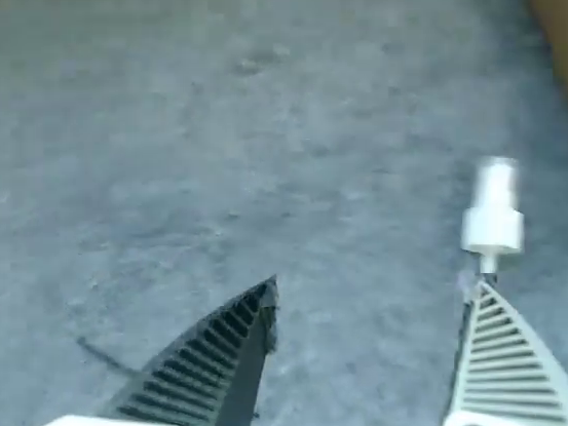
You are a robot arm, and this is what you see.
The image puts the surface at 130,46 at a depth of 28.6 cm.
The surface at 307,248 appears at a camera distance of 23.2 cm.
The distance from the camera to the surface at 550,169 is 21.1 cm.
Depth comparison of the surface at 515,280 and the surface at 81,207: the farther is the surface at 81,207.
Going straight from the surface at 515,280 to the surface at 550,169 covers 5.3 cm.
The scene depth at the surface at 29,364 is 25.8 cm.
